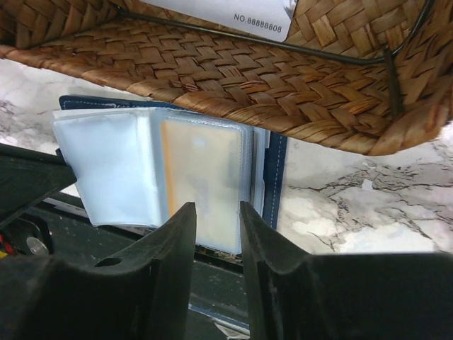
**tool tip to the pale credit card located at (262,18), distance please**
0.098 meters from the fingertips.

